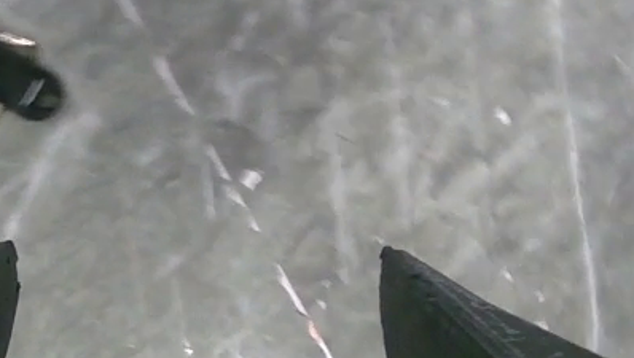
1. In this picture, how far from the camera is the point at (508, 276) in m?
0.309 metres
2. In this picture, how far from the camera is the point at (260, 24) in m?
0.284 metres
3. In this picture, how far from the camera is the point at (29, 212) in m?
0.267 metres
